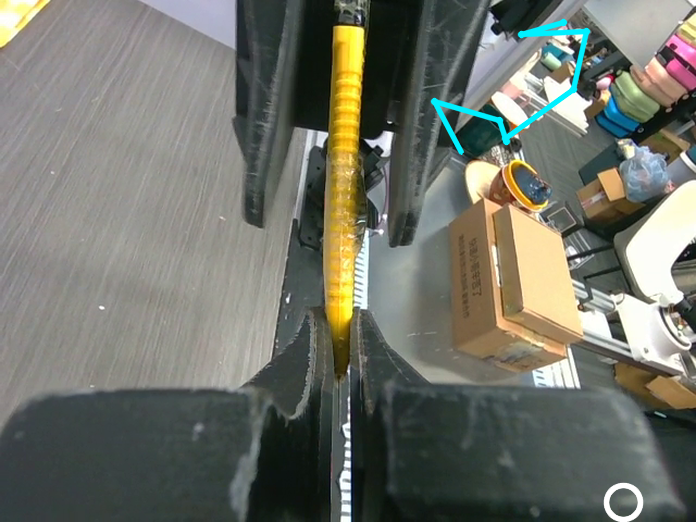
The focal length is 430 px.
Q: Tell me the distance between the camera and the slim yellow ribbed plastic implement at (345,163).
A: ~132 mm
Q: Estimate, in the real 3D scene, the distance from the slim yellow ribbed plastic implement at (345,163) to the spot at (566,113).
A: ~1435 mm
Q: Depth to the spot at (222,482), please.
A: ~34 mm
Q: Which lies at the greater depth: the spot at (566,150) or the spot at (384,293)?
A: the spot at (566,150)
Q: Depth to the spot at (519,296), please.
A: ~601 mm
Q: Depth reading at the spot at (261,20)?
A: ~118 mm
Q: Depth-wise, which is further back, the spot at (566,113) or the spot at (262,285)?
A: the spot at (566,113)
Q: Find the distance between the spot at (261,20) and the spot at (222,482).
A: ~121 mm
